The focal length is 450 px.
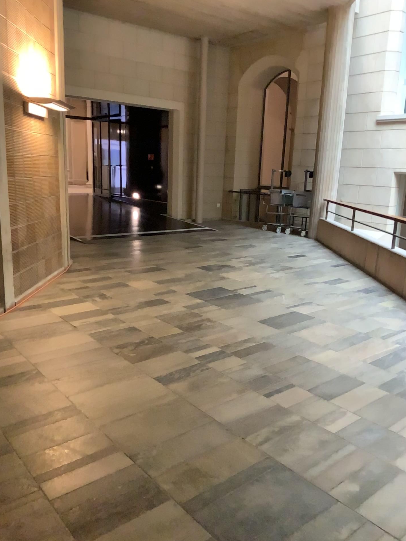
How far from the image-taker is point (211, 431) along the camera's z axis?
2.65m

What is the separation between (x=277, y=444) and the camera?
8.33 feet

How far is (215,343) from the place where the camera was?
156 inches

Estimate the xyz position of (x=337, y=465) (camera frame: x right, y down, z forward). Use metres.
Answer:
(0.70, 1.02, 2.37)

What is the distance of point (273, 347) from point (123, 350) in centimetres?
127

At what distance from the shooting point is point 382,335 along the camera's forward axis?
4.26m

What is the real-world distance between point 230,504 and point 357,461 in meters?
0.77

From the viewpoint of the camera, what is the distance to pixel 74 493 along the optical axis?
212 centimetres

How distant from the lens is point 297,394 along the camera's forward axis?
310 cm

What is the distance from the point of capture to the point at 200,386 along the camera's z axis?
3.18 metres

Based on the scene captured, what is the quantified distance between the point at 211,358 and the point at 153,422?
1024mm

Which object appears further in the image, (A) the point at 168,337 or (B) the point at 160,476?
(A) the point at 168,337

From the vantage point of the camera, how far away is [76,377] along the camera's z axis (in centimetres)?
324

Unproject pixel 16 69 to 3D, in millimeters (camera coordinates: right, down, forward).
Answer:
(-1835, -1979, 4471)

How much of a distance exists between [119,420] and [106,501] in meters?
0.68

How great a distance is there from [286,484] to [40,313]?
316 cm

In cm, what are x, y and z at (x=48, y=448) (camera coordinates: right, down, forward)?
(-83, 95, 244)

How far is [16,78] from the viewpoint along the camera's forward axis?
4.48 meters

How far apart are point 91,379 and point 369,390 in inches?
77.1
